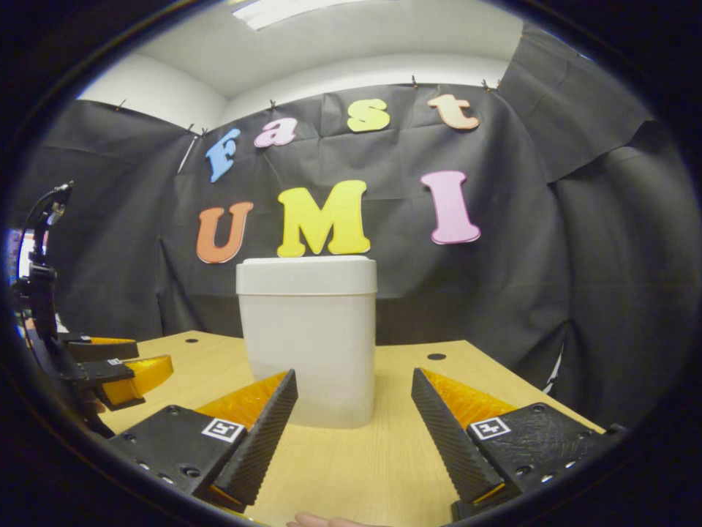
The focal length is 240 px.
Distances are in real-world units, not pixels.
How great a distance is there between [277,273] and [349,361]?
0.527 feet

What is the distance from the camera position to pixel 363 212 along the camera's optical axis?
32.61 inches

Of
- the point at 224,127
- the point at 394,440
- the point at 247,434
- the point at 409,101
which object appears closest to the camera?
the point at 247,434

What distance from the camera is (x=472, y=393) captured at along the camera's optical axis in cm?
9.8

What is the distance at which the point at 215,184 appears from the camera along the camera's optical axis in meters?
0.988

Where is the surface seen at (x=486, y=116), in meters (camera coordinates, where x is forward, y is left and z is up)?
(0.698, -0.585, 0.739)

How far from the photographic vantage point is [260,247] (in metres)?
0.890

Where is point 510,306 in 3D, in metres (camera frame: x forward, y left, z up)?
(0.668, -0.554, -0.165)

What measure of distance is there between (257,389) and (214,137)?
1559 mm

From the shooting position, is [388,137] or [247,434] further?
[388,137]

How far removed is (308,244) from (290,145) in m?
0.557

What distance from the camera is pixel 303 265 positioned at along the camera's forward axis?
286mm

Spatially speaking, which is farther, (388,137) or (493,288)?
(388,137)

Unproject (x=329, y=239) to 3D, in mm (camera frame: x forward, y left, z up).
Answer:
(843, 78, 98)

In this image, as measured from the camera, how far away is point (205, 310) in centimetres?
90.5

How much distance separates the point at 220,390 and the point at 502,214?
1025mm

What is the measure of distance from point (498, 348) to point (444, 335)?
22.2 centimetres

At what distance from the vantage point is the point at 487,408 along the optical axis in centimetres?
8.0

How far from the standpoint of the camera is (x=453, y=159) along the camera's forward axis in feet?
2.455

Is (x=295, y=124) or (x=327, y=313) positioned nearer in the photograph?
(x=327, y=313)

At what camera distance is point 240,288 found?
0.296 metres

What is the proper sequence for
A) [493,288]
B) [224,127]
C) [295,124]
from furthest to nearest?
[224,127], [295,124], [493,288]

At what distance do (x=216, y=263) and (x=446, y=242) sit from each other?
934mm
